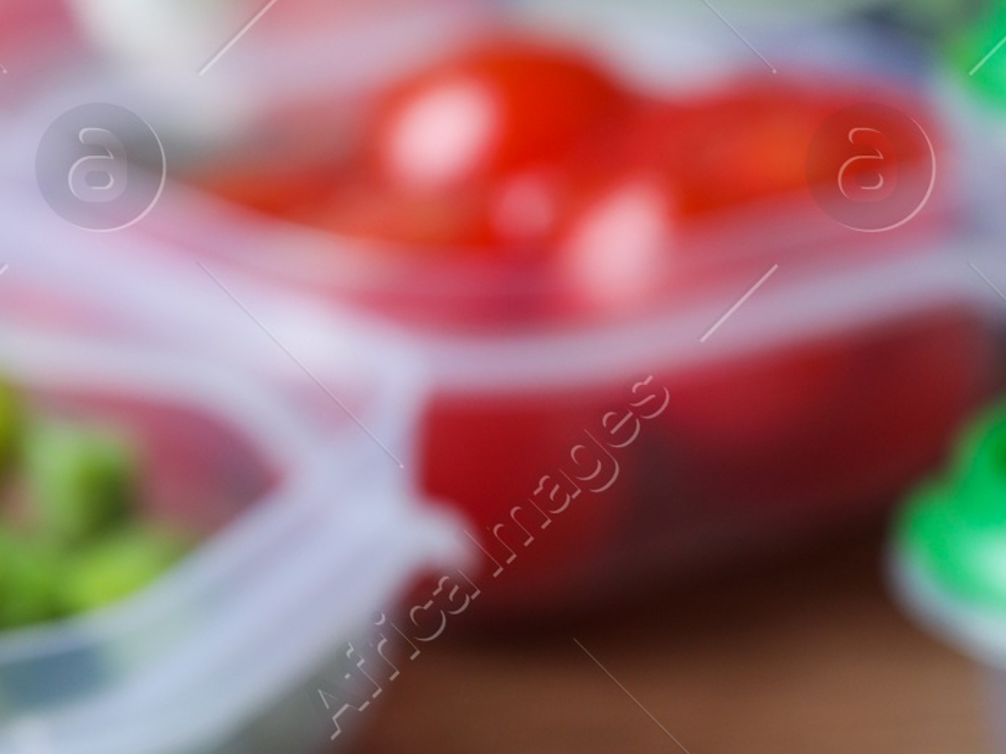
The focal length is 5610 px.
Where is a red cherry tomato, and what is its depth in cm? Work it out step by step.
Pixel: (489, 114)
Endpoints: (368, 152), (613, 77)
Apparent size = sqrt((613 - 368)^2 + (152 - 77)^2) = 256 px
Real size: about 2.8 cm
Distance = focal length * real size / apparent size = 5610 * 2.8 / 256 = 61.4 cm
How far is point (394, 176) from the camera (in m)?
0.612
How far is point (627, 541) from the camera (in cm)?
60.0
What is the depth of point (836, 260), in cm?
60.2
